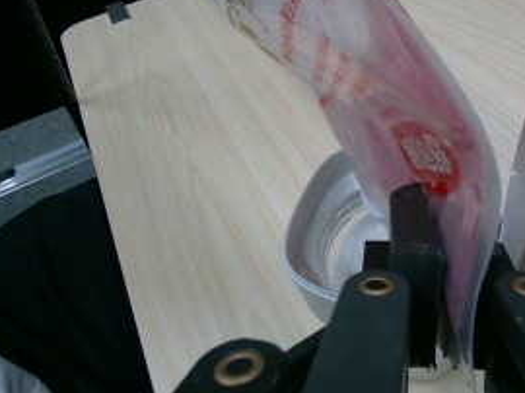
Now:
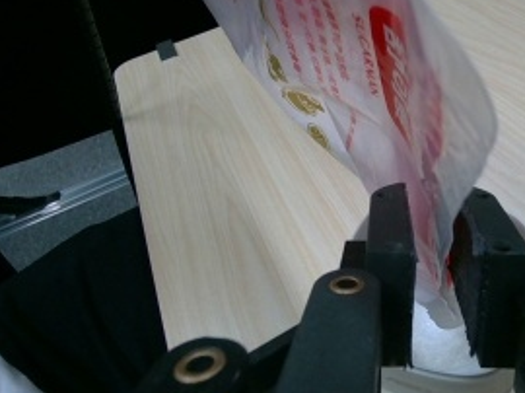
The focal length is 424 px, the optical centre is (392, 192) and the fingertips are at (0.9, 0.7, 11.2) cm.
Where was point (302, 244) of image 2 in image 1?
[264, 204]
